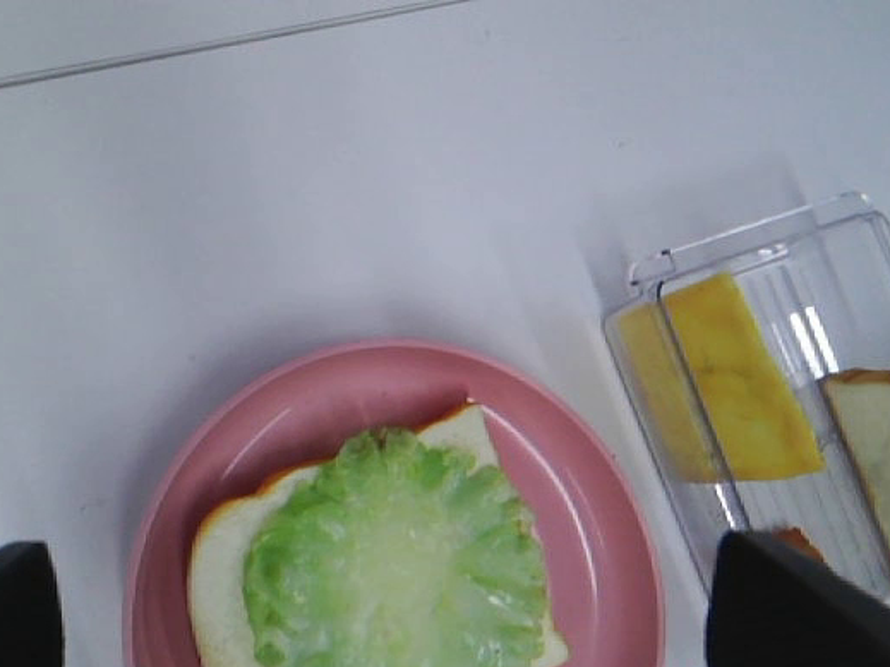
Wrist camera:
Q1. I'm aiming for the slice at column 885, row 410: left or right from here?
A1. Right!

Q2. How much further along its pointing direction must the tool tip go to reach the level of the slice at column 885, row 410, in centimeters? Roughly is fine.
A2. Approx. 25cm.

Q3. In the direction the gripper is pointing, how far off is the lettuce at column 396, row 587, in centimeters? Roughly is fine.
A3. Close to 16cm.

